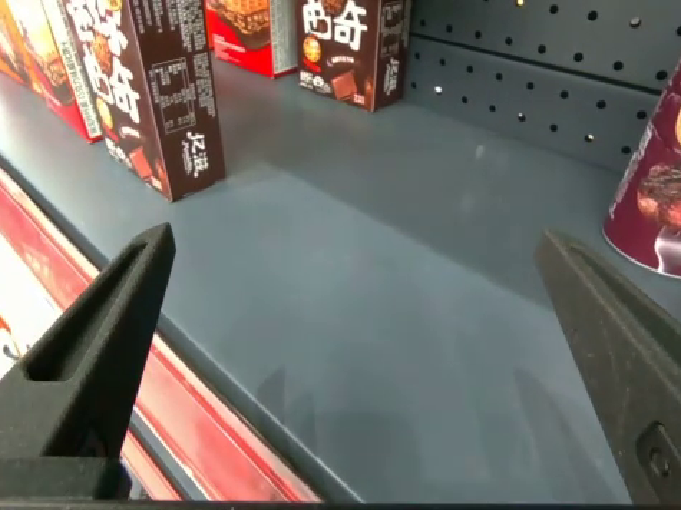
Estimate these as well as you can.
Let me know the depth of the point at x=405, y=482. -> 17.4cm
distance from camera to the point at x=240, y=159? -> 34.8cm
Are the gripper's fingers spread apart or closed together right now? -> Spread apart
What's the camera depth reading for the brown biscuit boxes located at x=141, y=83? -> 25.3cm
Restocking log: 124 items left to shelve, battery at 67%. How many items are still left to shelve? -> 124 items
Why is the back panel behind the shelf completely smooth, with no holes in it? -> It isn't smooth; the back panel is dotted with rows of small round holes.
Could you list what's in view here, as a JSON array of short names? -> ["brown biscuit boxes", "red boxes", "dark red canister", "grey shelf", "perforated back panel", "red shelf edge strip", "black gripper fingers"]
